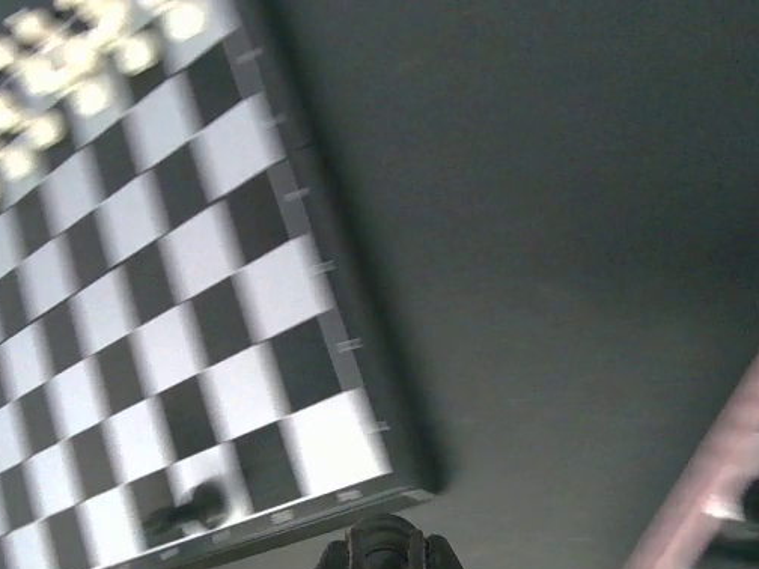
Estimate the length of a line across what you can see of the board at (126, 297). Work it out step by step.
Real size ≈ 22.2 cm
Edges: (70, 117), (210, 563)
Apparent size = sqrt((210 - 70)^2 + (563 - 117)^2) = 467 px
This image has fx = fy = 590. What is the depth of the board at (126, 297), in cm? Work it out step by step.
Distance from the camera = focal length * real size / apparent size = 590 * 22.2 / 467 = 28.0 cm
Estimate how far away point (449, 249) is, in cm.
21.7
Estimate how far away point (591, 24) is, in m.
0.20
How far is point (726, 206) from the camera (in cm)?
17.8
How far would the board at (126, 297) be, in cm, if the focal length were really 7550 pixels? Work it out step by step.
Distance from the camera = focal length * real size / apparent size = 7550 * 22.2 / 467 = 358.9 cm
